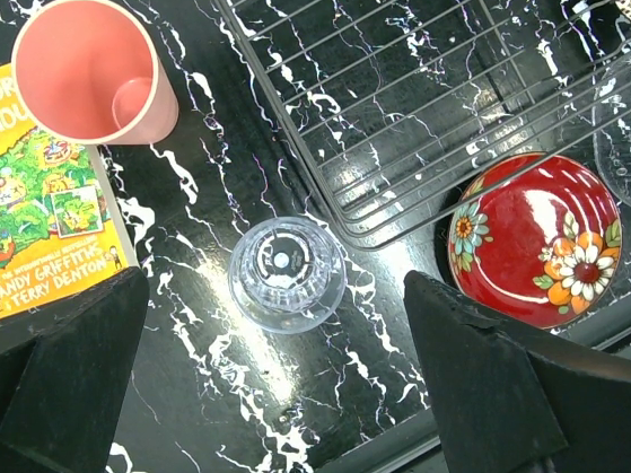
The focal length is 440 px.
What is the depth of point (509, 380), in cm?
8.2
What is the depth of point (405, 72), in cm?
39.3
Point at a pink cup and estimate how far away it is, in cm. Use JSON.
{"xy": [93, 82], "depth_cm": 34.6}
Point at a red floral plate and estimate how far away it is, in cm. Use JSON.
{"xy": [534, 248], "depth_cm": 40.0}
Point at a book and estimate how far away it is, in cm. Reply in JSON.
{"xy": [27, 195], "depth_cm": 36.6}
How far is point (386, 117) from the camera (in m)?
0.395
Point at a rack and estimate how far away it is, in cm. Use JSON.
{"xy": [421, 63], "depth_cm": 39.3}
